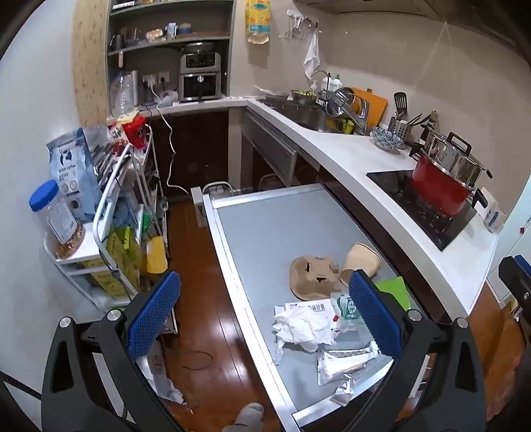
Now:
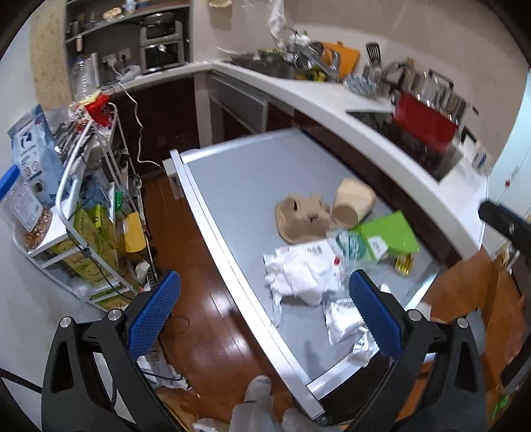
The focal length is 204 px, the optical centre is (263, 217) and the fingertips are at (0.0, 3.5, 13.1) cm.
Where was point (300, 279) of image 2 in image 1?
[301, 333]
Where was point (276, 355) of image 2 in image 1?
[272, 386]
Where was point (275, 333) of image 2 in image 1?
[274, 370]
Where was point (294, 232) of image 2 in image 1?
[304, 289]
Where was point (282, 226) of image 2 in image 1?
[295, 283]
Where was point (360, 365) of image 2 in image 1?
[340, 404]
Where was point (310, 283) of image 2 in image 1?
[309, 337]
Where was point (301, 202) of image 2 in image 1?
[313, 264]
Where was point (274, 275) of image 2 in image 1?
[281, 325]
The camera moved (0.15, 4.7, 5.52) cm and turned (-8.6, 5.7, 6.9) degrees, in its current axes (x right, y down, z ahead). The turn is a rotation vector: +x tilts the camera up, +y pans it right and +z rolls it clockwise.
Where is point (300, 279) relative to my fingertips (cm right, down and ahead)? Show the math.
Match in image 1: (301, 333)
Lens distortion: too large to triangulate
Depth by eye ≈ 23.0 cm
Right of the camera ≈ 4.3 cm
Down from the camera ≈ 7.4 cm
Offset = (right, down, depth) − fingertips = (4.3, 7.4, 23.0) − (0.0, 3.5, 13.1) = (4.3, 3.9, 9.9) cm
Would closing now pinch that exact spot? no
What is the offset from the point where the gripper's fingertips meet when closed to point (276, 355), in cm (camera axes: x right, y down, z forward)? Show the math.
Match in image 1: (272, 386)
Lens distortion: too large to triangulate
Depth by eye ≈ 20.5 cm
Right of the camera ≈ 1.6 cm
Down from the camera ≈ 16.6 cm
Offset = (right, down, depth) − fingertips = (1.6, 16.6, 20.5) − (0.0, 3.5, 13.1) = (1.6, 13.1, 7.4) cm
Would closing now pinch that exact spot? no
